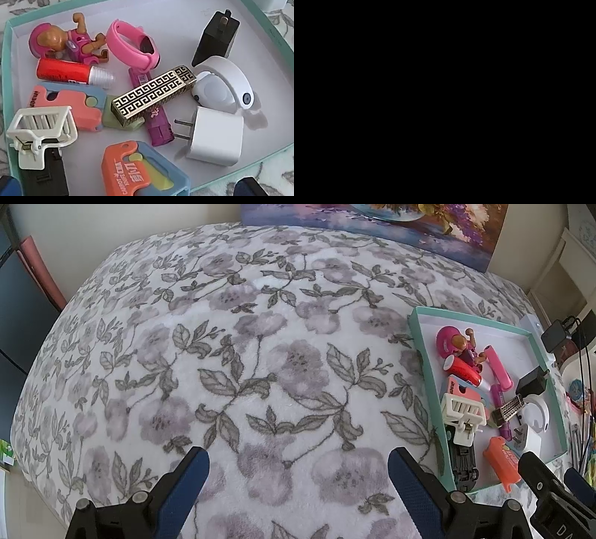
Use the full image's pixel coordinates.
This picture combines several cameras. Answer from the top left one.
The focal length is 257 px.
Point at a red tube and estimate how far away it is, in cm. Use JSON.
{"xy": [65, 72], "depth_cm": 23.1}
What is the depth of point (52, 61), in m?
0.232
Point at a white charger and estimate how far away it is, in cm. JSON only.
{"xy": [214, 141], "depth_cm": 19.2}
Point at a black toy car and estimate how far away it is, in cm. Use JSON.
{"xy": [46, 191], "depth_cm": 18.1}
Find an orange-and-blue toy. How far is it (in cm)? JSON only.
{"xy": [143, 182], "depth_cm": 16.1}
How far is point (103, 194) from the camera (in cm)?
20.1
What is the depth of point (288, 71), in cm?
24.6
